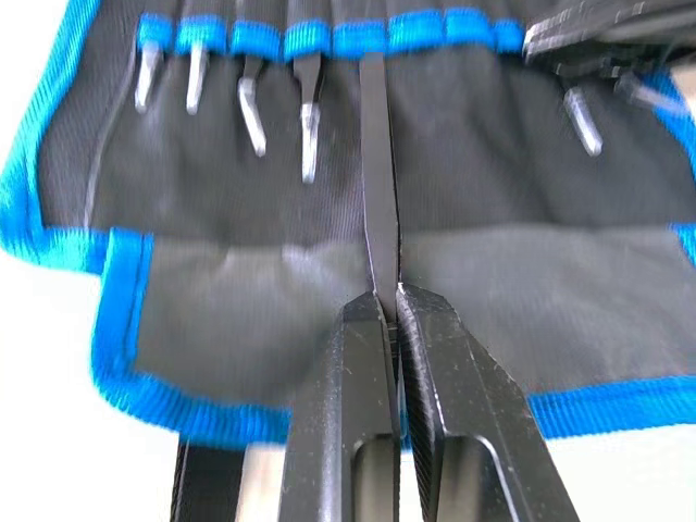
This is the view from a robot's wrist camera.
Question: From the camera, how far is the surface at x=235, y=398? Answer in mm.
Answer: 101 millimetres

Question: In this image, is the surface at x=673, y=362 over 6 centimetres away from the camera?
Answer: yep

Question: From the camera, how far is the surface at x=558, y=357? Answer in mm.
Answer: 109 millimetres

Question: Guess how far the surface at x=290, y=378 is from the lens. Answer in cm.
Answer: 10.2 centimetres

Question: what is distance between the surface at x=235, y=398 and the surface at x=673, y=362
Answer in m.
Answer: 0.113 metres

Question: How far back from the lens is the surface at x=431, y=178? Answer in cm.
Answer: 12.7 centimetres

